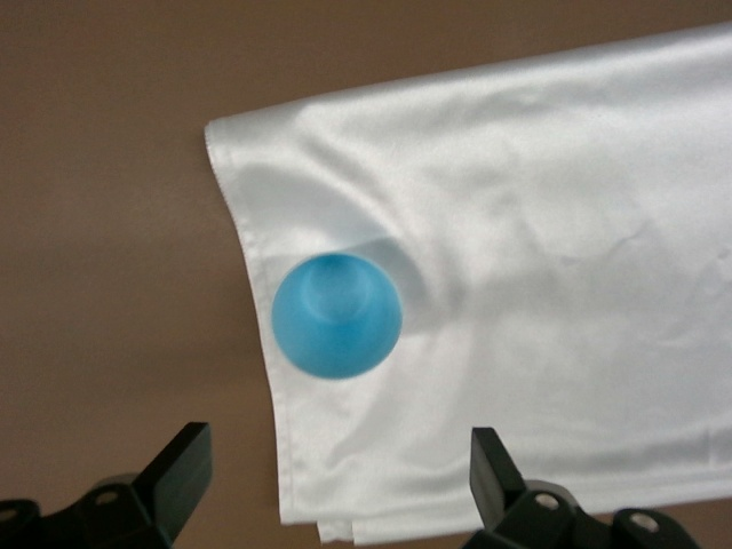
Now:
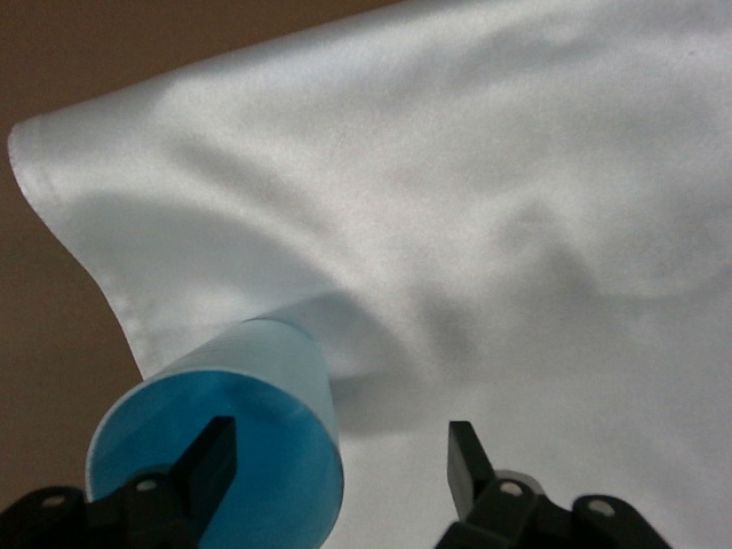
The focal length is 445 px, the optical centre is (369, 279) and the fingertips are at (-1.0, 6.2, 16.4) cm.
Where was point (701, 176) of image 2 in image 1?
[604, 185]
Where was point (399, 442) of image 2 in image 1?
[418, 339]
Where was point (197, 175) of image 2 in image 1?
[315, 160]
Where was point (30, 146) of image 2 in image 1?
[220, 134]
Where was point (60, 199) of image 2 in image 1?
[233, 167]
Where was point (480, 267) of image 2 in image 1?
[475, 229]
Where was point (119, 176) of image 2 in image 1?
[271, 156]
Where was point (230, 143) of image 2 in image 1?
[334, 143]
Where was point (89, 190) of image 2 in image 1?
[252, 163]
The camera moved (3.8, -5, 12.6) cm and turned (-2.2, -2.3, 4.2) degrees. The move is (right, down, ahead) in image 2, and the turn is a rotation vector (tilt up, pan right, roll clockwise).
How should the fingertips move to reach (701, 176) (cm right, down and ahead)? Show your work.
Match in image 1: (604, 185)
Lens distortion: small
Corrected for the turn = (604, 185) rotated by (2.2, 2.3, -4.2) degrees = (621, 146)
Shift in x = 621 − 701 = -80 px
Pixels from centre = 621 − 369 = 252 px
Depth = (focal length × move right − pixels from centre × move ahead) ÷ shift = (445 × 3.8 − 252 × 12.6) ÷ (-80) = (1691 − 3175.2) ÷ (-80) = -1484.2 ÷ (-80) = 18.6 cm
Right of the camera ≈ 14.1 cm
Down from the camera ≈ -4.4 cm
From the fingertips = (right, down, depth) − fingertips = (14.1, -4.4, 18.6) − (-1.0, 6.2, 16.4) = (15.1, -10.6, 2.2) cm
Between the fingers? no
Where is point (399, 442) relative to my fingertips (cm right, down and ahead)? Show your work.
Match in image 1: (418, 339)
Lens distortion: small
Corrected for the turn = (418, 339) rotated by (2.2, 2.3, -4.2) degrees = (440, 318)
Shift in y = 318 − 442 = -124 px
Pixels from centre = 318 − 279 = 39 px
Depth = (focal length × move down − pixels from centre × move ahead) ÷ shift = (445 × (-5) − 39 × 12.6) ÷ (-124) = (-2225 − 491.4) ÷ (-124) = -2716.4 ÷ (-124) = 21.9 cm
Right of the camera = (x − centre x) × depth ÷ focal length = (399 − 369) × 21.9 ÷ 445 = 1.5 cm
Down from the camera = (y − centre y) × depth ÷ focal length = (442 − 279) × 21.9 ÷ 445 = 8.0 cm
From the fingertips = (right, down, depth) − fingertips = (1.5, 8.0, 21.9) − (-1.0, 6.2, 16.4) = (2.5, 1.8, 5.5) cm
Between the fingers? no
